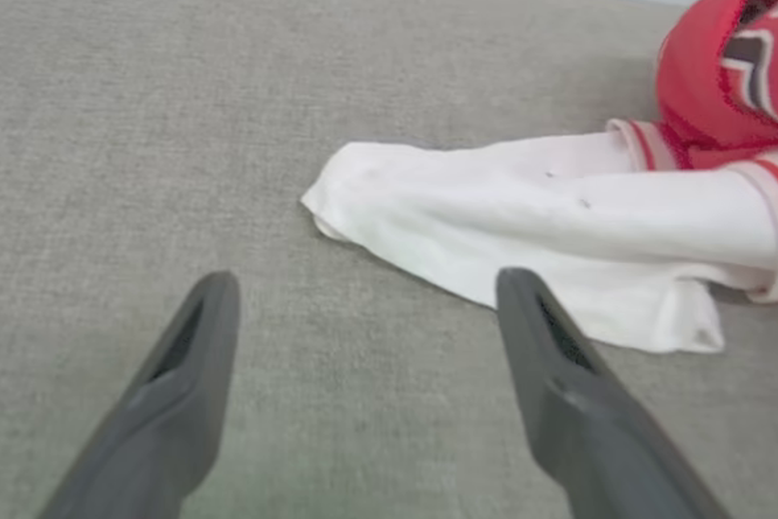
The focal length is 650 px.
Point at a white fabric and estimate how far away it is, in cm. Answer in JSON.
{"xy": [551, 205], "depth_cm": 17.6}
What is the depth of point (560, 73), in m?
0.271
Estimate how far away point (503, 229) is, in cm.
18.1
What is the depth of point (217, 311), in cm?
9.2
